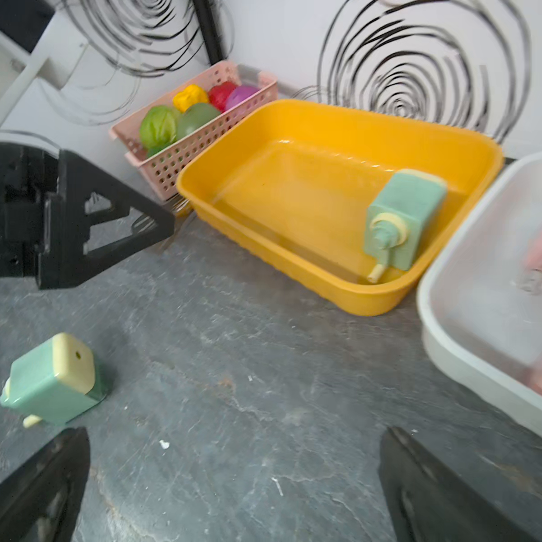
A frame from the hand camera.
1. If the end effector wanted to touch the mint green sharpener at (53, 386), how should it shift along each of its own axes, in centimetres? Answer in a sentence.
Using the gripper's own axes, the move from the fingertips to the mint green sharpener at (53, 386) is 17.8 cm to the left, 14.2 cm down and 15.6 cm forward.
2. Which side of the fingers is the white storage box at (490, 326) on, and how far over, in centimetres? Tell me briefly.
From here, 23.8 cm to the right.
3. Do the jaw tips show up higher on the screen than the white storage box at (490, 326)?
No.
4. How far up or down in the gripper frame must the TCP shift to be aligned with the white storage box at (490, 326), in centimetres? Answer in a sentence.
The up/down offset of the white storage box at (490, 326) from the tool axis, in the gripper frame, is 8.2 cm down.
